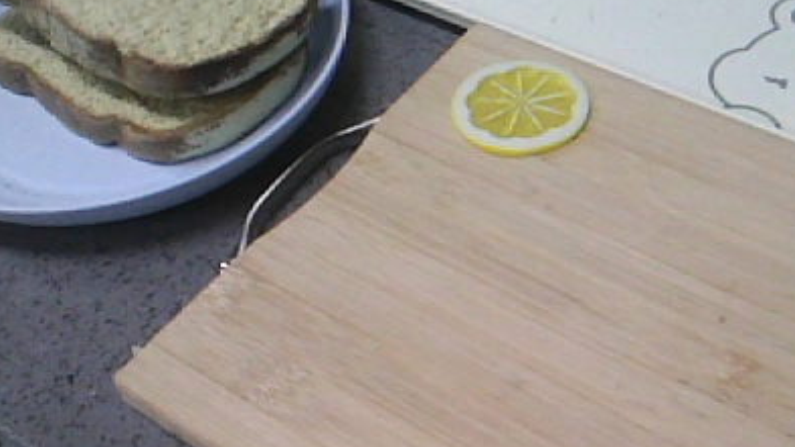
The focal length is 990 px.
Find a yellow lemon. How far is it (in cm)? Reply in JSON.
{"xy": [518, 108], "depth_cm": 42.4}
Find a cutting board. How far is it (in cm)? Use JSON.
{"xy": [486, 365], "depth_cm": 35.3}
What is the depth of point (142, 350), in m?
0.367
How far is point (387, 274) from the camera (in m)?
0.381
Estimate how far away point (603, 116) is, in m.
0.422
